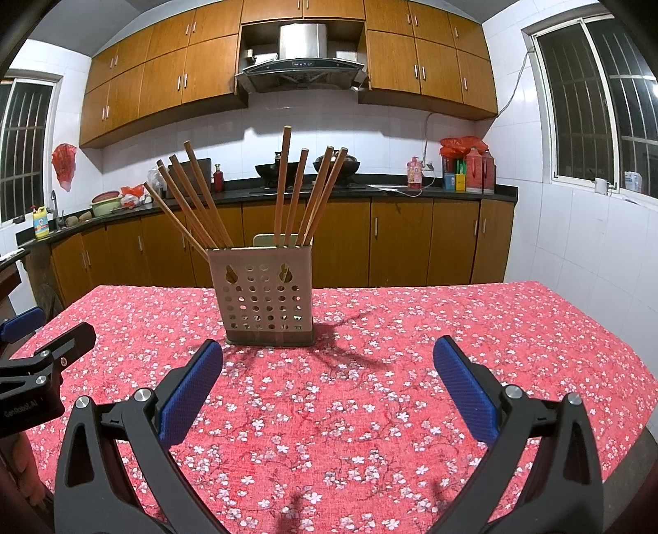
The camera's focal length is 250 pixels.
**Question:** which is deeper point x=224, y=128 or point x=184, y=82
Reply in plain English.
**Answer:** Point x=224, y=128 is more distant.

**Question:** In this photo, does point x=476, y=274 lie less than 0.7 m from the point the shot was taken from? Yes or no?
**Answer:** No.

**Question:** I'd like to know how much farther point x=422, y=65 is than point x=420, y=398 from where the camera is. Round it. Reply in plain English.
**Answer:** Close to 1.1 m.

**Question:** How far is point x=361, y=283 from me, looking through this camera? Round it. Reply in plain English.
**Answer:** Depth: 1.6 m.

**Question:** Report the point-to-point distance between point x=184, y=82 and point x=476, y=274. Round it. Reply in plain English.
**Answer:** My estimate is 2.6 m.

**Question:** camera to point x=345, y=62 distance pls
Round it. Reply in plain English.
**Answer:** 1.2 m, roughly.

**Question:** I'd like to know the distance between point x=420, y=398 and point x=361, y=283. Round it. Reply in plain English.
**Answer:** Straight line: 1.4 m.

